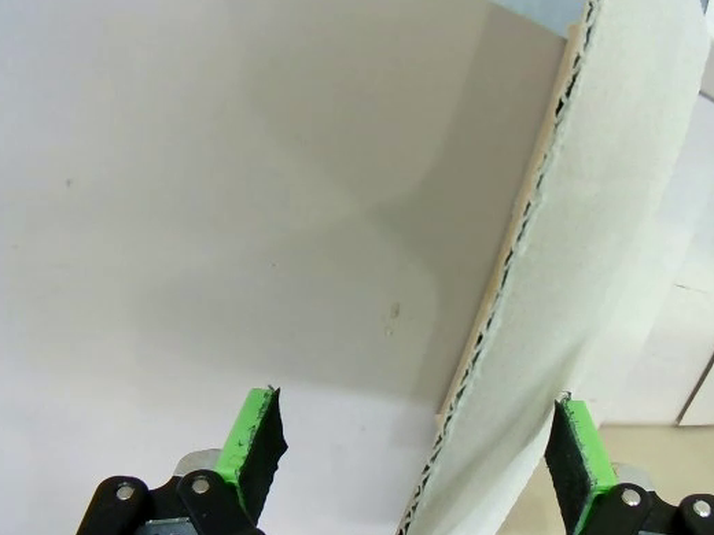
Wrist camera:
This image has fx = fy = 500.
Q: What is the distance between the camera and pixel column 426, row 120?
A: 23.6 cm
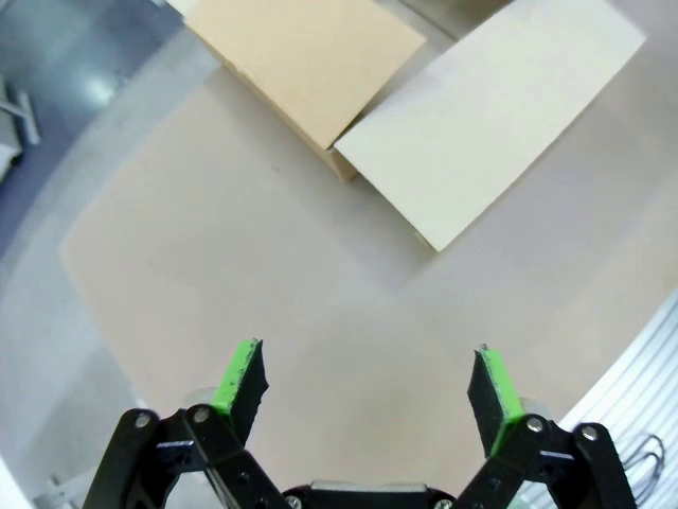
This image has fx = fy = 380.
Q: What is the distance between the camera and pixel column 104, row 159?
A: 145.7 cm
